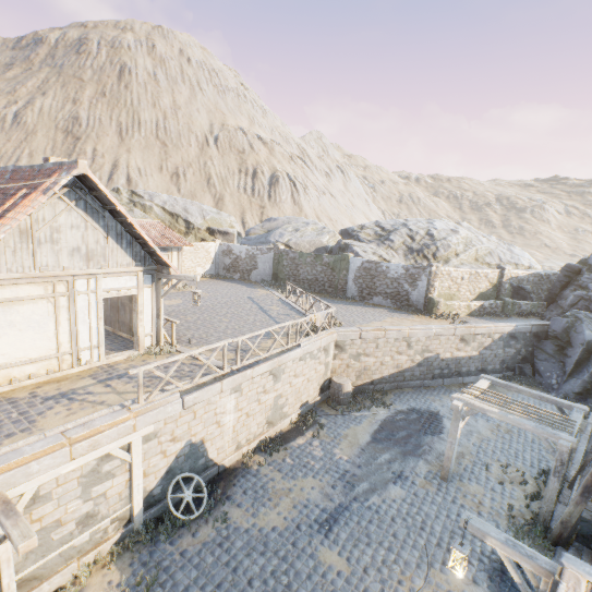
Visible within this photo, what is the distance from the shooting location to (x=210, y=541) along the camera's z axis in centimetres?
887

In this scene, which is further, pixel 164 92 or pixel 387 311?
pixel 164 92

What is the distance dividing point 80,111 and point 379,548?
230 feet

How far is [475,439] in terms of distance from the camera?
48.2ft

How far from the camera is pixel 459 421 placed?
37.6 ft

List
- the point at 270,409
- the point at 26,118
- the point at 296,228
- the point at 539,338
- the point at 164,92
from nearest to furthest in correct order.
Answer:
1. the point at 270,409
2. the point at 539,338
3. the point at 296,228
4. the point at 26,118
5. the point at 164,92

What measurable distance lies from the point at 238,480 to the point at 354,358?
28.1ft

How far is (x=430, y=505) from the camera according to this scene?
1083 cm

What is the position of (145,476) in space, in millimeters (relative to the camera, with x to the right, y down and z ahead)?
(-3961, 4764, 8967)

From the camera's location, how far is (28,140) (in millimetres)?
50810

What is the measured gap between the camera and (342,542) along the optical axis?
922cm

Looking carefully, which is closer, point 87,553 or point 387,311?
point 87,553

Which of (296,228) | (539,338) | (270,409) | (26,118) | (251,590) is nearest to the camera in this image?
(251,590)

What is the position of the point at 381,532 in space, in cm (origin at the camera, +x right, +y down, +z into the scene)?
(236, 660, 965)

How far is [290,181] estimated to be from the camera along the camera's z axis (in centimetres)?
6105

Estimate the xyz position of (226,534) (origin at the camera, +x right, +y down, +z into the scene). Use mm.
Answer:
(-1862, 6358, 9101)

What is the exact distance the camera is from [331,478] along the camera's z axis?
11.6 m

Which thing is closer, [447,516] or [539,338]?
[447,516]

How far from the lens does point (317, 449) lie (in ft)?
42.9

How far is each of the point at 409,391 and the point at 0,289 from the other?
1766cm

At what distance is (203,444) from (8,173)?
10.6 metres

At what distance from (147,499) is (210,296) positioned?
14800mm

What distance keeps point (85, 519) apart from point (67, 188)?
27.4 feet
